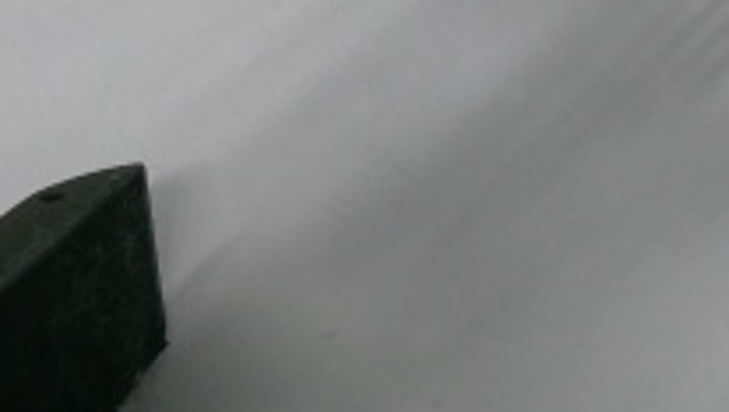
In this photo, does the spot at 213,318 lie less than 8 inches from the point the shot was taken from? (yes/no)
yes
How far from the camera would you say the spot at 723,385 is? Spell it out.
four inches
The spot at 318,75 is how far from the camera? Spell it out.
five inches
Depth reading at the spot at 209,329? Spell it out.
four inches
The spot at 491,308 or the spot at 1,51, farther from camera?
the spot at 1,51
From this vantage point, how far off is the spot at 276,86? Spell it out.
five inches
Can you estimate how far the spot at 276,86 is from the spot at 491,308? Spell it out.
two inches
